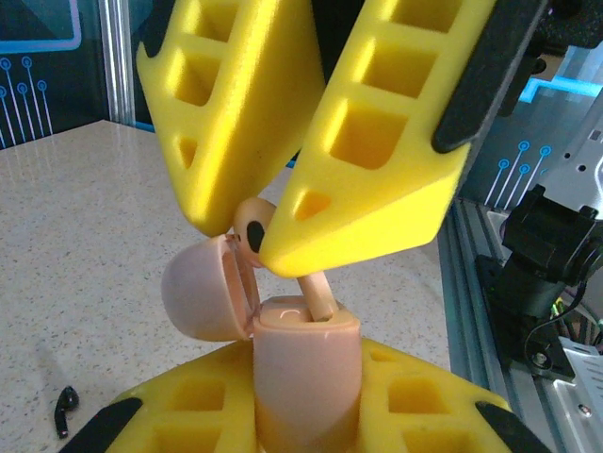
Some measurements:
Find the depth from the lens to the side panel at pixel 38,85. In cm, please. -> 62.3 cm.
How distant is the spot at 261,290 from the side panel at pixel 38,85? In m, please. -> Approximately 0.559 m.
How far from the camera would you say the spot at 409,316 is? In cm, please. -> 40.2 cm from the camera.
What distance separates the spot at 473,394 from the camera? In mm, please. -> I'd say 63 mm.
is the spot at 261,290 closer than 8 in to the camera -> No
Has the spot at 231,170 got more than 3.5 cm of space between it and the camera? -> Yes
